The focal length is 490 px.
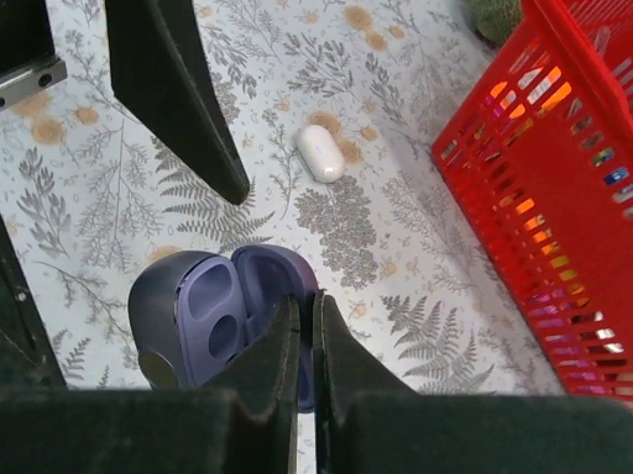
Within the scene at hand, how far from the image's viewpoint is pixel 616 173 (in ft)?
1.27

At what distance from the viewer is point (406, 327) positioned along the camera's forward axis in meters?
0.50

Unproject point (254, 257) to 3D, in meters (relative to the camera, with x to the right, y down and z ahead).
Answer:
(-0.019, 0.006, 0.145)

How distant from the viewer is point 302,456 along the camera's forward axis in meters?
0.10

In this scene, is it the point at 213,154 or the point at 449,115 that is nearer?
the point at 213,154

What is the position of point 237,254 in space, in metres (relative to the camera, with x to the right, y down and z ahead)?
(-0.024, 0.005, 0.147)

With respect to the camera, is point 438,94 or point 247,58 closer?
point 247,58

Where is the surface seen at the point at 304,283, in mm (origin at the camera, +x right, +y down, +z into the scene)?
(-3, 13, 141)

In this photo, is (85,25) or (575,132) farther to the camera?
(85,25)

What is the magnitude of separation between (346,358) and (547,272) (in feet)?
1.49

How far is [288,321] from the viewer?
0.12 metres

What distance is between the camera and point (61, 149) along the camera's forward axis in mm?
456

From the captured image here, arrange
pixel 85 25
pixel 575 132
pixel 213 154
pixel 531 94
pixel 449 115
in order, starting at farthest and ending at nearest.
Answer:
1. pixel 449 115
2. pixel 85 25
3. pixel 531 94
4. pixel 575 132
5. pixel 213 154

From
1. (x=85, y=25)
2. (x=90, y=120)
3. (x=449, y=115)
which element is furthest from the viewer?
(x=449, y=115)

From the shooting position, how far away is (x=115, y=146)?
0.47 metres

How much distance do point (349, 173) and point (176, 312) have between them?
43.6 centimetres

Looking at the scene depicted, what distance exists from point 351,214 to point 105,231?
0.814 ft

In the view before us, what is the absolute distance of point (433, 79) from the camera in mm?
638

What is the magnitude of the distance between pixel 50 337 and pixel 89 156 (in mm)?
173

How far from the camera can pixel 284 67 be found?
0.57 m

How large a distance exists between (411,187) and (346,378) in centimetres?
50.2

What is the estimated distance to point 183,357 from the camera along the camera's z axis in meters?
0.13

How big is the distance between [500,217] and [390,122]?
0.571 feet
